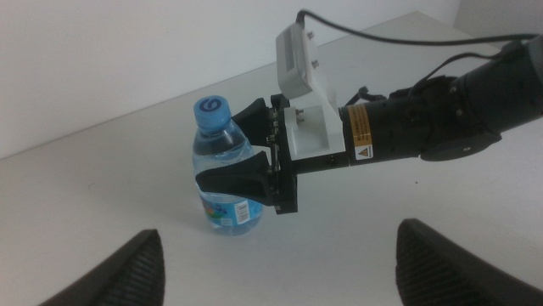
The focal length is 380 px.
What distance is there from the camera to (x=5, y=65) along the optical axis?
0.462 m

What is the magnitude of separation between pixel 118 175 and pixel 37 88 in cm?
15.3

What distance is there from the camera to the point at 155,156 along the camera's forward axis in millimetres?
526

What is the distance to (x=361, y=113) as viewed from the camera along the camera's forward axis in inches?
12.29

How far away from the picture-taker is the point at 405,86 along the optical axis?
615 millimetres

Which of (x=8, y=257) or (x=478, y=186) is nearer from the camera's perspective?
(x=8, y=257)

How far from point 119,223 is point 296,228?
0.675 ft

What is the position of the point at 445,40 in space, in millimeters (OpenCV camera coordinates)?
(312, -209, 707)

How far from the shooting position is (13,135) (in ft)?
1.711

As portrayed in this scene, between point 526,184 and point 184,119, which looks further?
point 184,119

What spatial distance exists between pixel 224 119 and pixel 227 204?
0.095 metres

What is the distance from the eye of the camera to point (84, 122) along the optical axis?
1.856 ft

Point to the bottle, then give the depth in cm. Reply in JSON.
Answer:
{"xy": [218, 150], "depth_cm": 34.2}

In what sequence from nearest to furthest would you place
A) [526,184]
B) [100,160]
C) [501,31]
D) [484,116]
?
[484,116]
[526,184]
[100,160]
[501,31]

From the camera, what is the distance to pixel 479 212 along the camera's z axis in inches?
17.34

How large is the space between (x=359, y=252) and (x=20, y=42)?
1.507 ft

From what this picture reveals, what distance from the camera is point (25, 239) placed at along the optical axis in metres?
0.438

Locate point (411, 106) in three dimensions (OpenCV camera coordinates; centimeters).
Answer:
(10.8, -3.8, 30.7)
